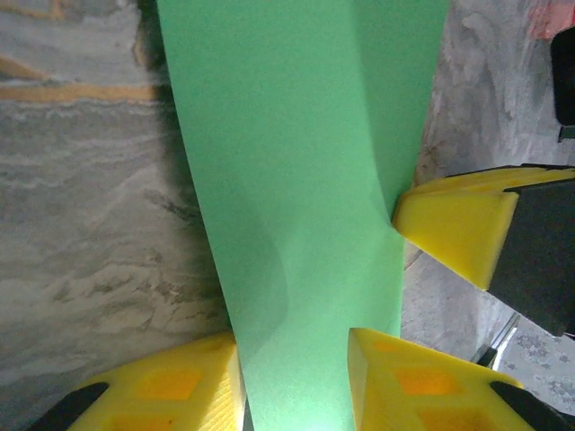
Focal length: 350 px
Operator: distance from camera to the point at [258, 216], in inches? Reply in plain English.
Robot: In camera coordinates, the point at [258, 216] has a depth of 3.4 in.
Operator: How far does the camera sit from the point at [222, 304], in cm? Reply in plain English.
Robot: The point at [222, 304] lies at roughly 8.7 cm from the camera.
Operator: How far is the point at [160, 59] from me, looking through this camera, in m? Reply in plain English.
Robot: From the viewpoint of this photo, the point at [160, 59] is 0.060 m away.
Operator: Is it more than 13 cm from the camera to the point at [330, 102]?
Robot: no
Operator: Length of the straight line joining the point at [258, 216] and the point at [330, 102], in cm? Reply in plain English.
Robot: The point at [330, 102] lies at a distance from the point at [258, 216] of about 3.6 cm.
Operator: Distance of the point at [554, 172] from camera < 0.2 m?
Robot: yes
